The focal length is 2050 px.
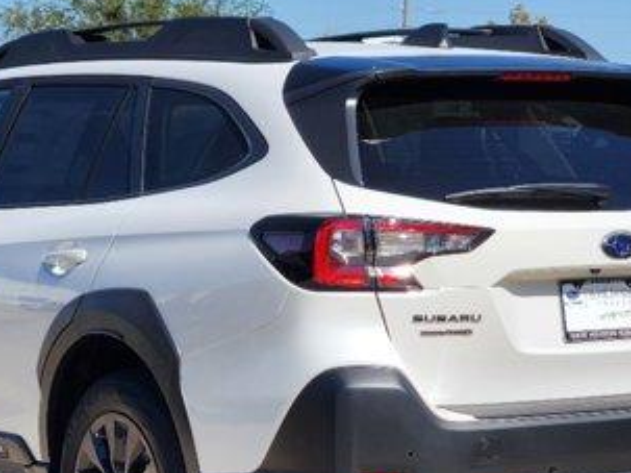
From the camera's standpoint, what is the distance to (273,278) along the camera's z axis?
5.91m

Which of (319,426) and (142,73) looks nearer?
(319,426)

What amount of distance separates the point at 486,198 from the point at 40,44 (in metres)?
2.35

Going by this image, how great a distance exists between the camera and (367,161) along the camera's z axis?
601 cm

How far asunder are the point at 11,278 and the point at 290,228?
4.94 ft

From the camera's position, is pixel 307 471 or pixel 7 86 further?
pixel 7 86

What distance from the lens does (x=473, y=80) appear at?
6.26 m

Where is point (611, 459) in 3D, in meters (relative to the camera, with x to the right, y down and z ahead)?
(0.88, 0.66, 6.10)

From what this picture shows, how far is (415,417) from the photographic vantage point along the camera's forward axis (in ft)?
18.9

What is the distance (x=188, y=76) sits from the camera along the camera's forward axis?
22.1 feet

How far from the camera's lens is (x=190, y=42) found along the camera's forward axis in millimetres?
6903

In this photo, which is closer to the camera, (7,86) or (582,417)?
(582,417)

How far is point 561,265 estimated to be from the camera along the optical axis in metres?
6.03

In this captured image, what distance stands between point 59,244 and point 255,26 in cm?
99

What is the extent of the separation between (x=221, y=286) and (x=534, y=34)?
6.49ft

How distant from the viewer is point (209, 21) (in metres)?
6.90

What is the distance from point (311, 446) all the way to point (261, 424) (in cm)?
18

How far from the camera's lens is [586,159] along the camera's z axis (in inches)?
251

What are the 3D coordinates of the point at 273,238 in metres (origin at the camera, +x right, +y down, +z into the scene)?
(-0.12, 0.01, 5.97)

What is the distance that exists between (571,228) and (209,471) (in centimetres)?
129

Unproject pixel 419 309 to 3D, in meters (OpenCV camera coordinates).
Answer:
(0.30, 0.21, 5.83)
